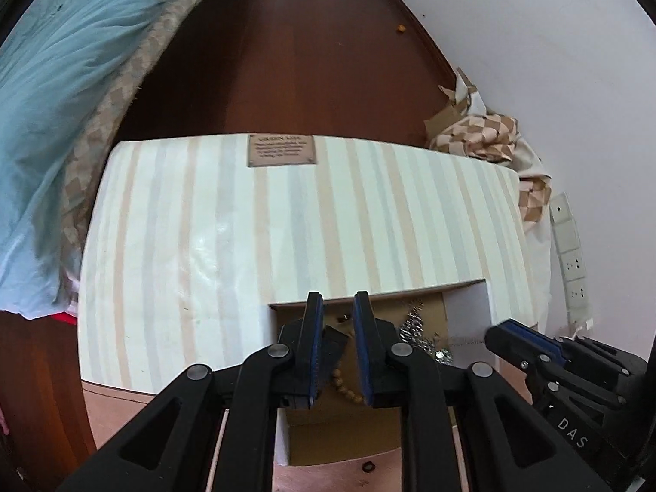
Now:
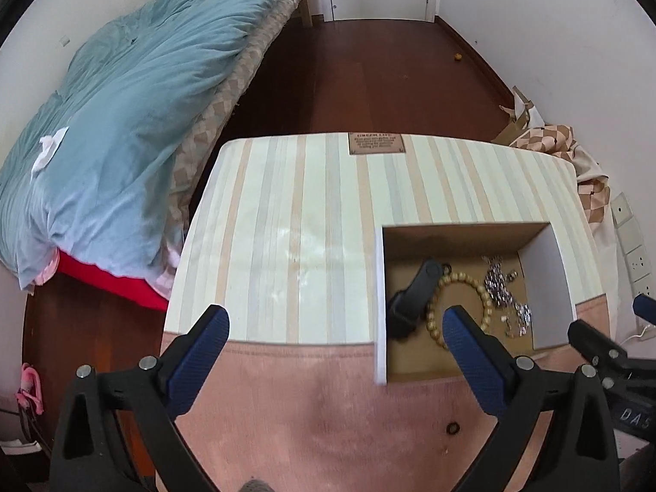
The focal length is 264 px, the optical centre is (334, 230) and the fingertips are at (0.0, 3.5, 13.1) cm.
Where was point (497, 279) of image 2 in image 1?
[414, 328]
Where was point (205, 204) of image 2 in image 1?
[94, 232]
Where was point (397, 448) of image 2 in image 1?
[317, 484]
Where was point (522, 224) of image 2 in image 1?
[449, 285]
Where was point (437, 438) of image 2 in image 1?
[354, 475]
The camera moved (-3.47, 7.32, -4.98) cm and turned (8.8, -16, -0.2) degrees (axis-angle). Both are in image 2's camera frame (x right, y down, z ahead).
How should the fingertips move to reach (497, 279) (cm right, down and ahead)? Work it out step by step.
Match in image 1: (414, 328)
Lens distortion: significant, but it mostly cancels in the depth
With the camera's turn undone = (414, 328) rotated by (-8.8, 16, 0.2) degrees = (515, 397)
Parallax in y = 397 - 279 = 118 px
Pixels from centre = 397 - 230 = 167 px
Depth = (focal length · move down - pixels from centre · move ahead) / parallax = (264 · 7.32 - 167 · (-4.98)) / 118 = (1932.48 - (-831.66)) / 118 = 2764.14 / 118 = 23.4 cm
Right of the camera ≈ 17.0 cm
Down from the camera ≈ 5.1 cm
From the fingertips = (right, down, depth) - fingertips = (17.0, 5.1, 23.4) - (0.0, 3.5, 13.1) = (17.0, 1.6, 10.3) cm
Between the fingers? no
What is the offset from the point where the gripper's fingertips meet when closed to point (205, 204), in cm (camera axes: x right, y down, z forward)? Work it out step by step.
Match in image 1: (94, 232)
Lens distortion: significant, but it mostly cancels in the depth
With the camera's turn undone = (94, 232) rotated by (-8.8, 16, 0.2) degrees = (202, 269)
Parallax in y = 269 - 204 = 65 px
Pixels from centre = 269 - 230 = 39 px
Depth = (focal length · move down - pixels from centre · move ahead) / parallax = (264 · 7.32 - 39 · (-4.98)) / 65 = (1932.48 - (-194.22)) / 65 = 2126.7 / 65 = 32.7 cm
Right of the camera ≈ -17.5 cm
Down from the camera ≈ -3.5 cm
From the fingertips = (right, down, depth) - fingertips = (-17.5, -3.5, 32.7) - (0.0, 3.5, 13.1) = (-17.5, -7.0, 19.6) cm
Between the fingers? no
